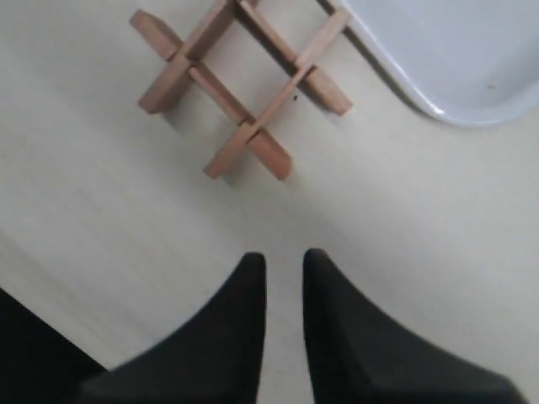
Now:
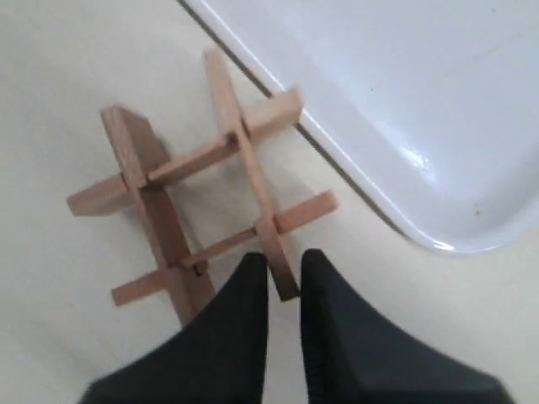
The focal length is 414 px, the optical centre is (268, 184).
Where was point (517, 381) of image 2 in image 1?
[511, 256]
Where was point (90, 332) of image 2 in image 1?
[114, 189]
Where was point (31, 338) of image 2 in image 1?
[60, 191]
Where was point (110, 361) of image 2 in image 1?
[132, 216]
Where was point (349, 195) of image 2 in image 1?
[366, 67]
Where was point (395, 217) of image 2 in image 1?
[409, 91]
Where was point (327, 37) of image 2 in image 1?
out of view
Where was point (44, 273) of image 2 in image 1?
[69, 131]
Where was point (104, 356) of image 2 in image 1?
[127, 211]
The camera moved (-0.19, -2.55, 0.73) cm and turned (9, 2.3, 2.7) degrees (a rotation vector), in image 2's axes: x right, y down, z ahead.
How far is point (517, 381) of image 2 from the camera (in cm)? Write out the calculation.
Same point in image 1: (511, 256)
Lens distortion: small
With the camera's turn undone = (511, 256) rotated by (-9, -2.3, -2.7) degrees = (503, 311)
Disparity in y = 311 - 381 = -70 px
Pixels from centre = 311 - 184 = 127 px
Depth = (focal length * move down - pixels from centre * move ahead) / disparity = (414 * (-2.55) - 127 * 0.73) / (-70) = (-1055.7 - 92.71) / (-70) = -1148.41 / (-70) = 16.4 cm
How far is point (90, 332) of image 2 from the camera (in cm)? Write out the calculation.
Same point in image 1: (114, 189)
Lens distortion: small
With the camera's turn undone = (114, 189) rotated by (-9, -2.3, -2.7) degrees = (94, 263)
Disparity in y = 263 - 332 = -69 px
Pixels from centre = 263 - 184 = 79 px
Depth = (focal length * move down - pixels from centre * move ahead) / disparity = (414 * (-2.55) - 79 * 0.73) / (-69) = (-1055.7 - 57.67) / (-69) = -1113.37 / (-69) = 16.1 cm
